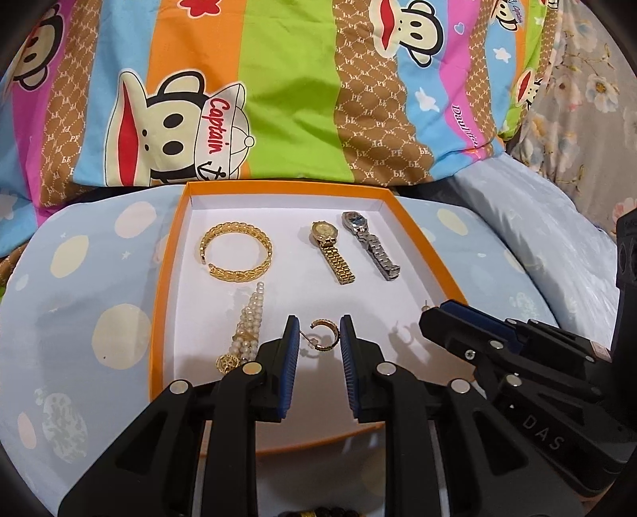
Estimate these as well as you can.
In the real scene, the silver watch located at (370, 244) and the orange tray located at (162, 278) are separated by 17 cm, point to point.
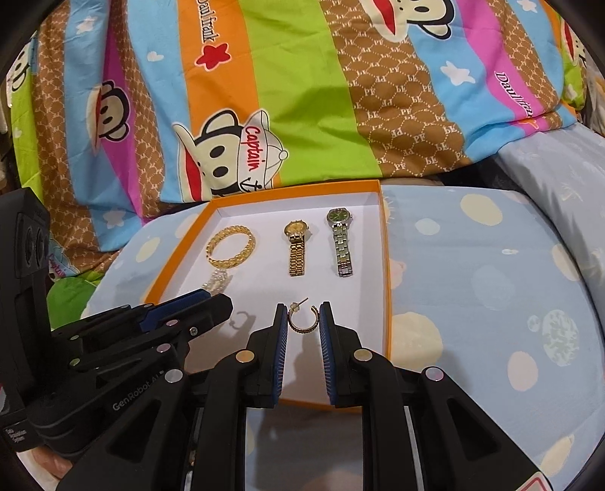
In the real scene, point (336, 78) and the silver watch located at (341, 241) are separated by 27 cm, point to point.
